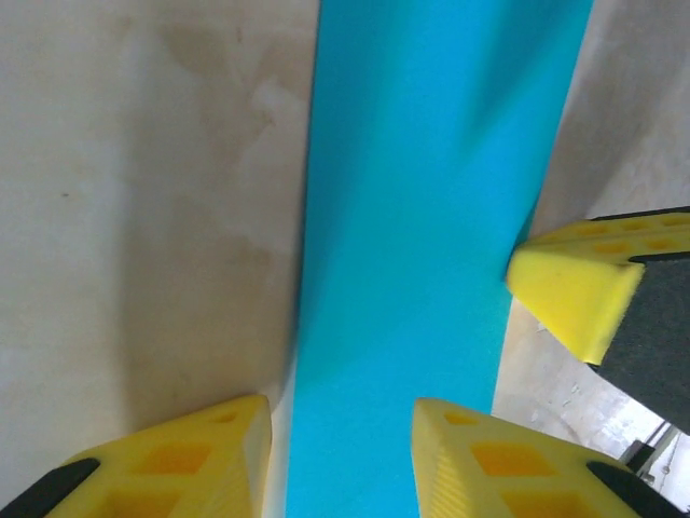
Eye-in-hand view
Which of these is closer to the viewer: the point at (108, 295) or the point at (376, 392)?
That's the point at (108, 295).

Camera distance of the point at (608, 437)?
32.6 centimeters, roughly.

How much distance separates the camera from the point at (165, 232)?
7.1 centimeters from the camera.

